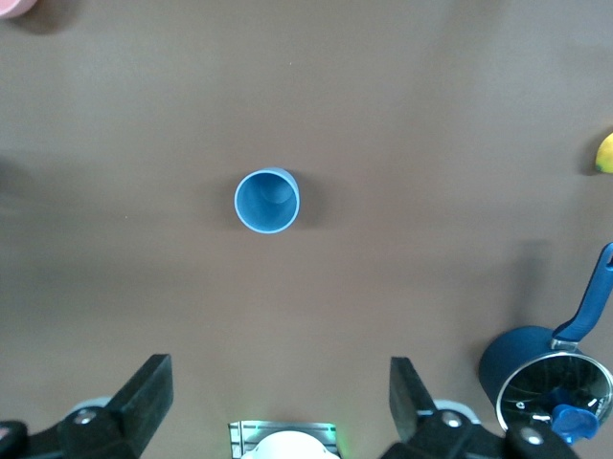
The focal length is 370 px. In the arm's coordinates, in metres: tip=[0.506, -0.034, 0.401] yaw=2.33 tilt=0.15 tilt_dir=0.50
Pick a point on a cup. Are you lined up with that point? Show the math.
Cup: at (266, 196)
Spot straight below the gripper: (309, 199)
Gap right in the image ≈ -0.063 m
Gap up in the image ≈ 0.006 m
Image right, in the arm's axes = (cos(yaw), sin(yaw)) = (cos(2.33), sin(2.33)) = (-0.688, 0.725)
Image up, in the arm's axes = (-sin(yaw), cos(yaw)) = (-0.725, -0.688)
Move = gap right * image right + gap up * image up = -0.063 * (-0.688, 0.725) + 0.006 * (-0.725, -0.688) = (0.039, -0.050) m
New position = tip + move = (0.506, -0.034) + (0.039, -0.050) = (0.545, -0.084) m
Length of the move = sqrt(0.039^2 + (-0.050)^2) = 0.063 m
Lined up (within 0.02 m)? 0.063 >= 0.02, so no
